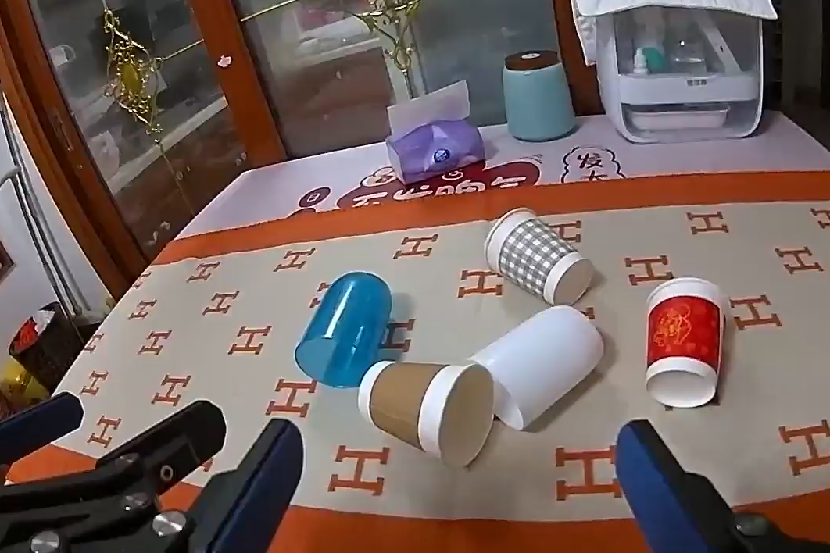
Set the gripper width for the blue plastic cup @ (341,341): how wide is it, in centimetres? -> Roughly 6.8 cm
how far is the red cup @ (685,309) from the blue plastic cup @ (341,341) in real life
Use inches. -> Roughly 10.7 in
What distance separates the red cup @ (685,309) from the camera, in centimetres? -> Roughly 32.2 cm
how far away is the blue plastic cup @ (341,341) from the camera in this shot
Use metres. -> Roughly 0.390 m
